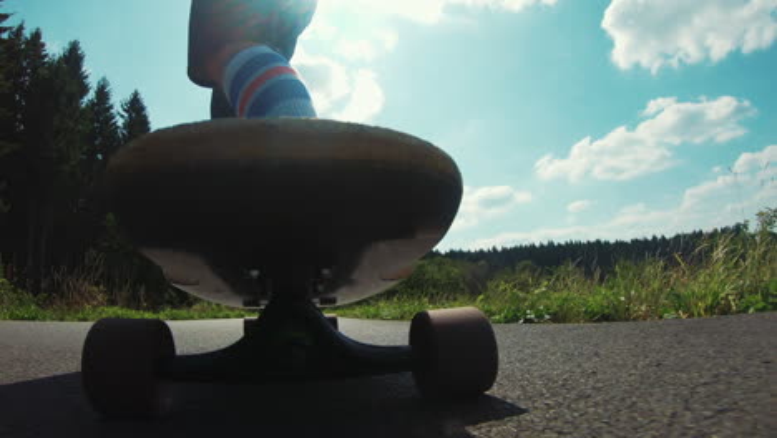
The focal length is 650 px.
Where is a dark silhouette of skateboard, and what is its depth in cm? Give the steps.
Location: (284, 256)
Endpoints: (151, 259), (434, 246)
Size in pixels = √((434 - 151)² + (259 - 246)²) = 283 px
Real size ≈ 20.7 cm
Depth = focal length · real size / size in pixels = 650 · 20.7 / 283 = 47.5 cm
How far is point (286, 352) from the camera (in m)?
0.505
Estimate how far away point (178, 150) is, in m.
0.426
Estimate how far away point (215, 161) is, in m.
0.421
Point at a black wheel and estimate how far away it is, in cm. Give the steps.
Location: (127, 367)
Endpoints: (122, 417), (130, 321)
Size in pixels = √((130 - 122)² + (417 - 321)²) = 96 px
Real size ≈ 7.5 cm
Depth = focal length · real size / size in pixels = 650 · 7.5 / 96 = 50.8 cm
